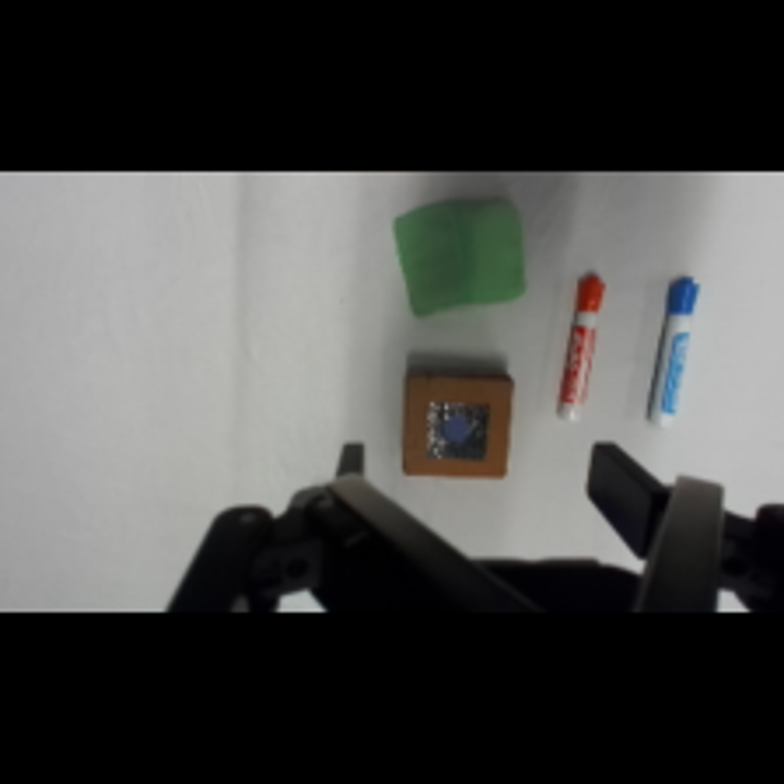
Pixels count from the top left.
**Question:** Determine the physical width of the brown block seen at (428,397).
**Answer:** around 3.5 inches

